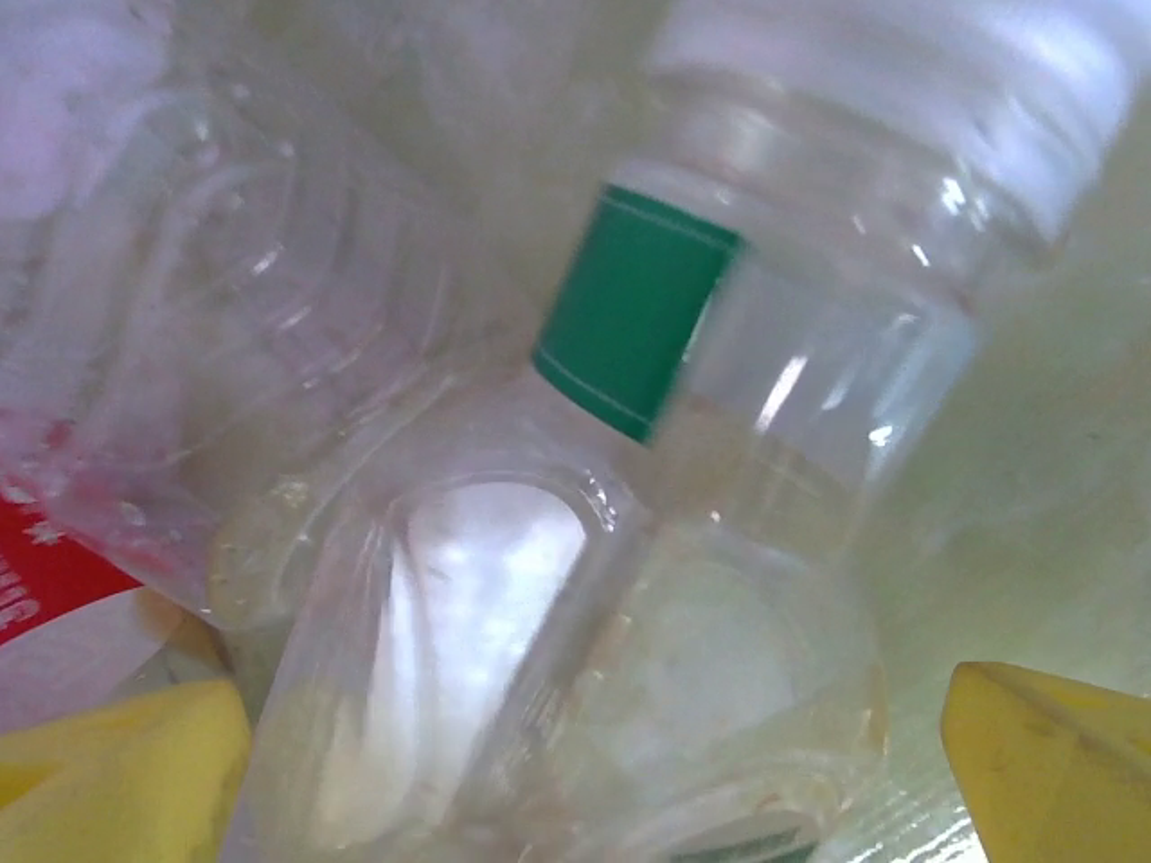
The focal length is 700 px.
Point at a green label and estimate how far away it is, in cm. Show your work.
Position in the image: (639, 306)
Opposite edges: (581, 405), (678, 208)
Apparent span = √((678 − 581)² + (405 − 208)²) = 220 px
Physical span ≈ 3.4 cm
Distance = focal length × physical span / apparent span = 700 × 3.4 / 220 = 10.8 cm
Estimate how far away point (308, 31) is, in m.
0.129
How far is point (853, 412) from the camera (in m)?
0.105
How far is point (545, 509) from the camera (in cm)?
11.6
